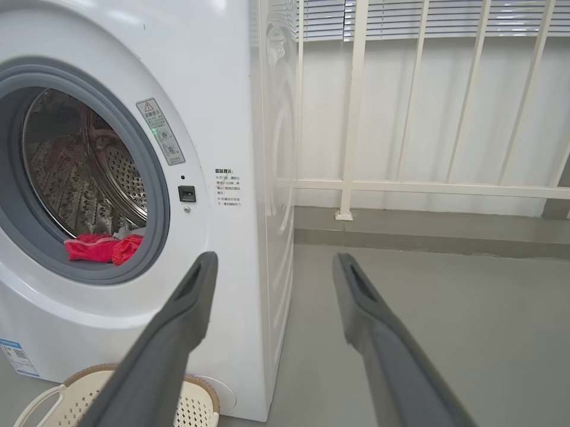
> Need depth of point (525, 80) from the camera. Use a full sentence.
Measured from the camera, point (525, 80) is 98.7 centimetres away.
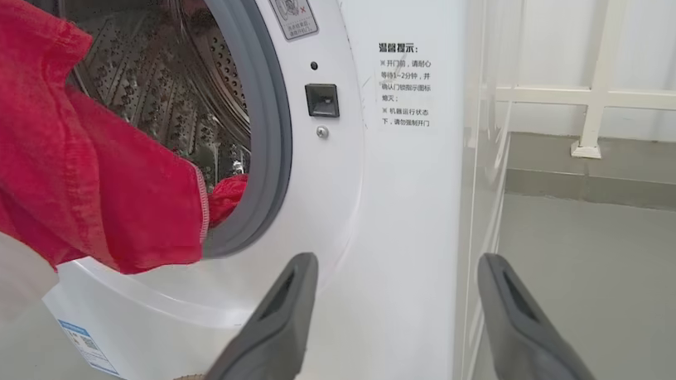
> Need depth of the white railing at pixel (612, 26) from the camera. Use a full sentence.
Measured from the camera, the white railing at pixel (612, 26) is 80.8 centimetres away.
